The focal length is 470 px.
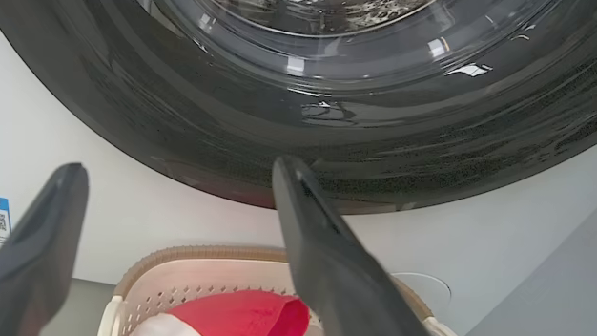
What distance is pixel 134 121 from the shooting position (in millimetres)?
312

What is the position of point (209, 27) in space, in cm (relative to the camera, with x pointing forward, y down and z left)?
(31.6, -9.8, 6.1)

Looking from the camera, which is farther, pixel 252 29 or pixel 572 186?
pixel 572 186

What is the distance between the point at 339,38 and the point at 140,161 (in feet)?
0.564

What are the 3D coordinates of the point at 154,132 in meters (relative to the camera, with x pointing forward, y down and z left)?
(0.320, -0.023, 0.101)

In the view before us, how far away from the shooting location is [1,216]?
405 millimetres

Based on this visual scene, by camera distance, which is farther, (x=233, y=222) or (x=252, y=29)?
(x=233, y=222)

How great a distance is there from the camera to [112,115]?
0.306 m

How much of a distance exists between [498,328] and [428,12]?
45.1 cm

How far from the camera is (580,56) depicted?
1.039 feet

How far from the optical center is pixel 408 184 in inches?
14.45

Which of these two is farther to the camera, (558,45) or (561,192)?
(561,192)

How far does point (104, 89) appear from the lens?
0.292 metres

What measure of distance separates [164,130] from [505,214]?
301 millimetres

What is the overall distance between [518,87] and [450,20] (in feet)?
0.199

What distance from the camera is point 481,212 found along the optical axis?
44.6 centimetres

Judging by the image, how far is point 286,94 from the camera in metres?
0.338

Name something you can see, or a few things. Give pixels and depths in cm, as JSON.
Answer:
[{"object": "washing machine door", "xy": [42, 26], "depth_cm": 25.5}]
